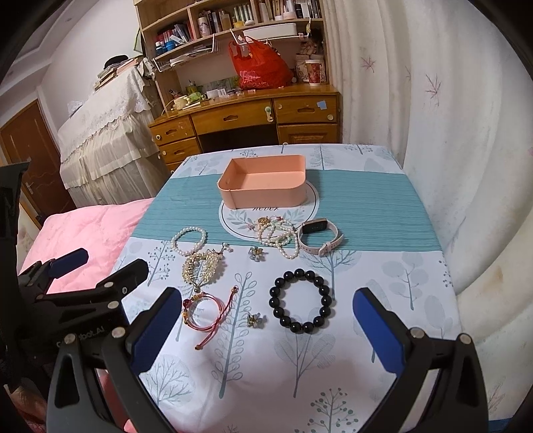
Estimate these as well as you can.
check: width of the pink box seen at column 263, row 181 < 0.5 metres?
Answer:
Yes
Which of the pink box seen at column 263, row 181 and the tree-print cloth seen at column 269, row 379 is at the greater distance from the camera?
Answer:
pink box
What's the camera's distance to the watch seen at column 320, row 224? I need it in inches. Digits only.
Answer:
13.0
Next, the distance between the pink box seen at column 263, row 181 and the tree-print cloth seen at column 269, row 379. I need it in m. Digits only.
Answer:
0.393
